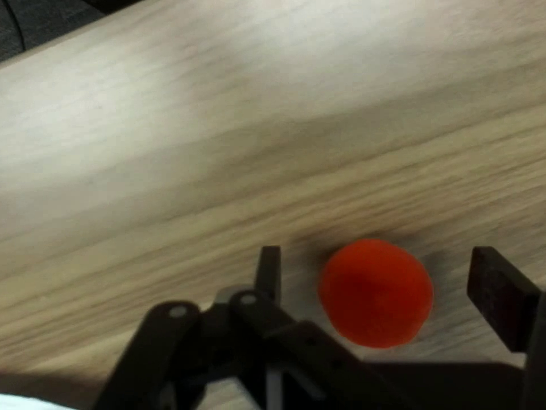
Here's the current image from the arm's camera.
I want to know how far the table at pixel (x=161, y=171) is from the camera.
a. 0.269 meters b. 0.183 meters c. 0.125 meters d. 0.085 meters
b
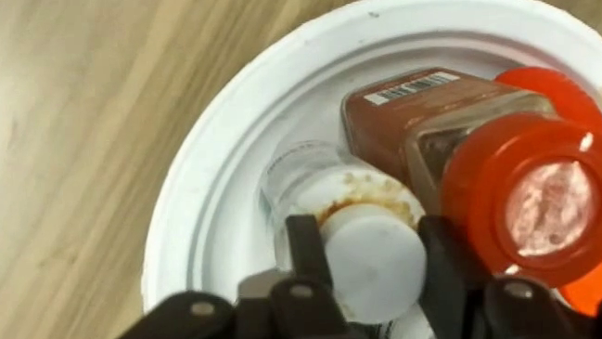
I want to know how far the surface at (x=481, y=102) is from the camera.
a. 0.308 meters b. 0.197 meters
b
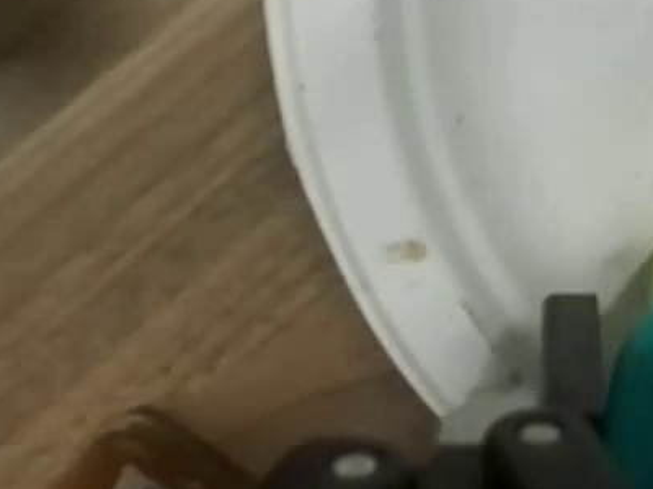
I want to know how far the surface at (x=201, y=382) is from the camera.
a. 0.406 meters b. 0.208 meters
b
